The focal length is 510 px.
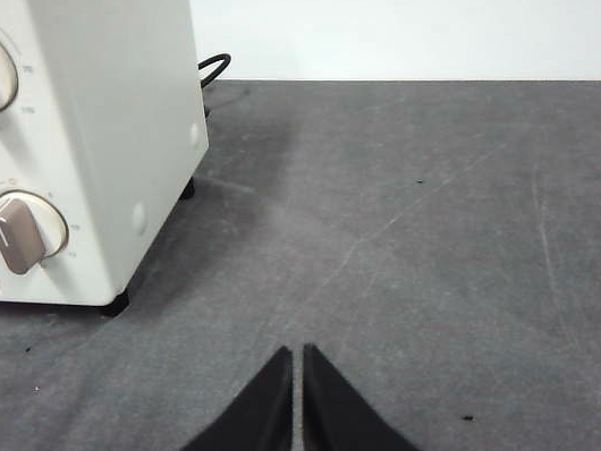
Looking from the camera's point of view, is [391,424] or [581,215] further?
[581,215]

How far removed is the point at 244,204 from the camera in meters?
0.41

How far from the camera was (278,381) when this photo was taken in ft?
0.33

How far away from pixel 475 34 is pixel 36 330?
0.60 m

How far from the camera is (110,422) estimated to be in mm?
241

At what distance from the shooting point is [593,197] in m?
0.41

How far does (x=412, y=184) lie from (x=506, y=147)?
12.3 cm

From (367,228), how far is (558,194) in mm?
164

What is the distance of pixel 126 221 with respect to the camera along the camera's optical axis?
275 millimetres

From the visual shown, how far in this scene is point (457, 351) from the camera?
0.902 feet

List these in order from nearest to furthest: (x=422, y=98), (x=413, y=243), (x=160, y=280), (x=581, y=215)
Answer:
(x=160, y=280) < (x=413, y=243) < (x=581, y=215) < (x=422, y=98)

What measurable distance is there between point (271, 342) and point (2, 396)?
139mm

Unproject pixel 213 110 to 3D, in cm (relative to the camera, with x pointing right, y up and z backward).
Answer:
(-10.1, 13.5, -60.1)

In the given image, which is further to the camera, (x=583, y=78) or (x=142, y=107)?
(x=583, y=78)

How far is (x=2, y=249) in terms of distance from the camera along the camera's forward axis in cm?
23.0

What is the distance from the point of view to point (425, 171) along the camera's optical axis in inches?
18.05

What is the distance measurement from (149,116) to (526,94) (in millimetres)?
491

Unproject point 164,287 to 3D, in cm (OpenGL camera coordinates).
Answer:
(-8.7, -4.0, -32.7)

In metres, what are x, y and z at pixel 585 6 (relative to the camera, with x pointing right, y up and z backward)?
(0.342, 0.263, -0.626)

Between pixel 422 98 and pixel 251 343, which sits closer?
pixel 251 343

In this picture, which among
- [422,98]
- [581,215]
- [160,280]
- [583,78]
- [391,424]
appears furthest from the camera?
[583,78]

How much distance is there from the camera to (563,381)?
0.26 meters

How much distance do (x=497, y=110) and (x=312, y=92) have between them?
0.723 ft
